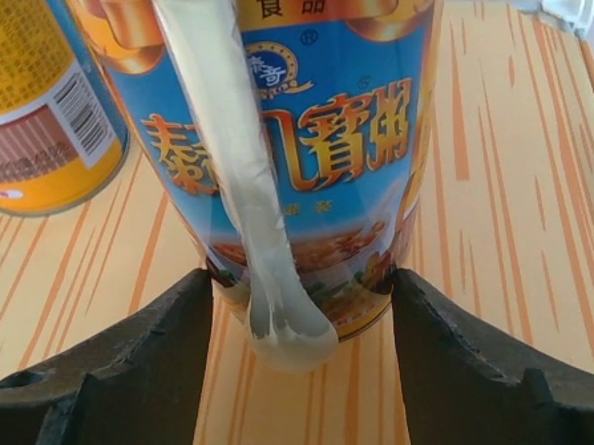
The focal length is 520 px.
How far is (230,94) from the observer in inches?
2.73

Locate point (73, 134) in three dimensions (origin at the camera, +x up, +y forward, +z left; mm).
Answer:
(30, 179, 76)

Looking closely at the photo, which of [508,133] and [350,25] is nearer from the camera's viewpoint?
[350,25]

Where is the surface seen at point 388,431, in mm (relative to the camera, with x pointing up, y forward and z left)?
(-57, 140, -25)

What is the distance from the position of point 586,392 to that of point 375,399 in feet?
0.282

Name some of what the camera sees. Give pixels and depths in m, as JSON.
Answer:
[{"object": "orange can", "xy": [304, 104], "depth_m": 0.077}]

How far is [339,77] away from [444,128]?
0.134 meters

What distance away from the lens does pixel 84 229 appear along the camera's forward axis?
0.629 feet

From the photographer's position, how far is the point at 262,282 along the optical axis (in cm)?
10.3

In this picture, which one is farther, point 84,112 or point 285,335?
point 84,112

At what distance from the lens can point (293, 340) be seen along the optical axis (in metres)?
0.119

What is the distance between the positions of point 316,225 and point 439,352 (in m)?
0.034

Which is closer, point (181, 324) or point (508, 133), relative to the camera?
point (181, 324)

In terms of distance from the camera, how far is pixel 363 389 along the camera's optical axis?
14.7 cm

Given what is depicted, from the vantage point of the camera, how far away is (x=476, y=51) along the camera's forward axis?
0.222 meters

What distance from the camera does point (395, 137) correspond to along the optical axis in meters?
0.092

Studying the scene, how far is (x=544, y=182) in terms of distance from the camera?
17.9 cm

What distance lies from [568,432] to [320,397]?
102 millimetres
